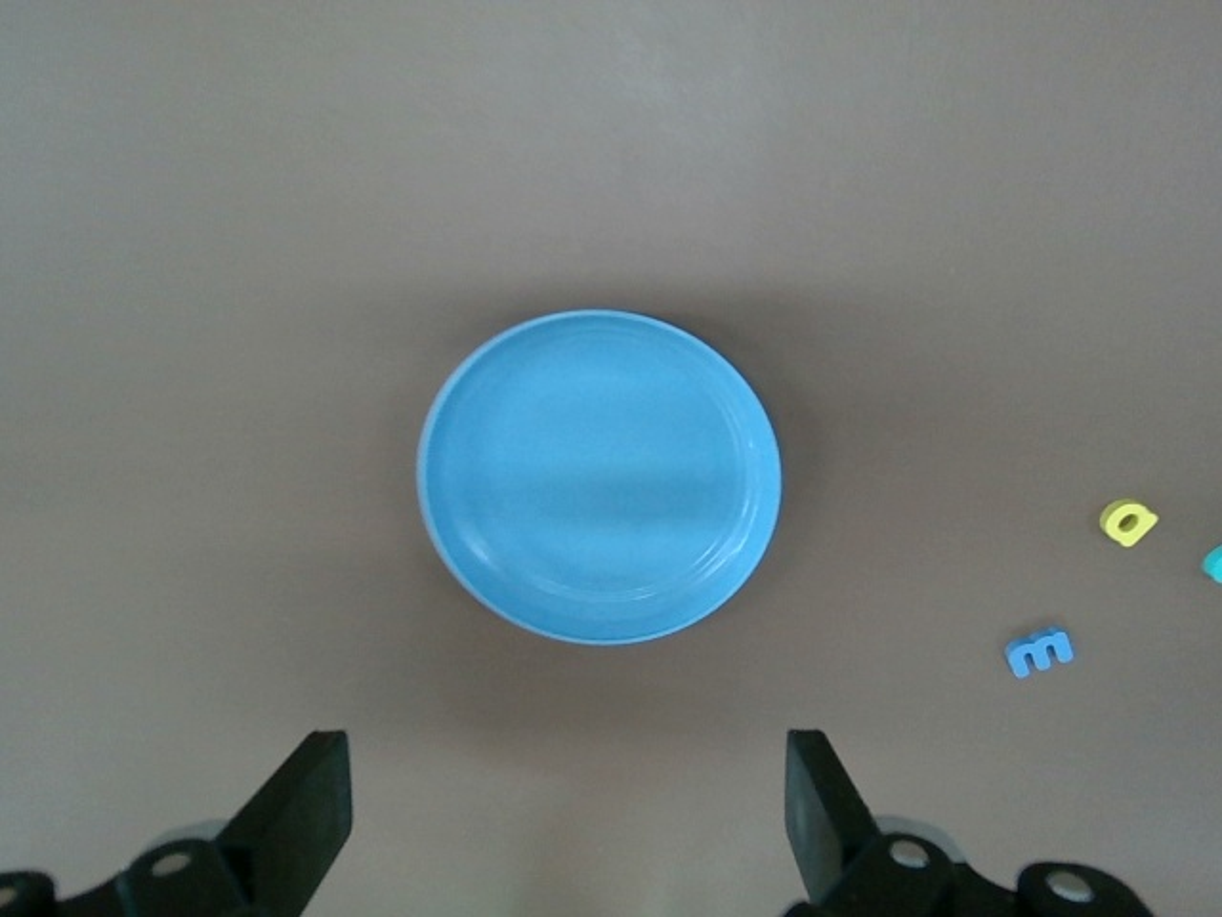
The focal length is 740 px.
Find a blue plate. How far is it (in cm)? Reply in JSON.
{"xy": [600, 459], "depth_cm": 41.9}
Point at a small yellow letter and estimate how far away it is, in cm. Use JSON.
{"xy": [1127, 520], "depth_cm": 43.1}
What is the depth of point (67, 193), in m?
0.383
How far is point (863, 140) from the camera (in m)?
0.364
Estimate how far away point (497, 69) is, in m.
0.357
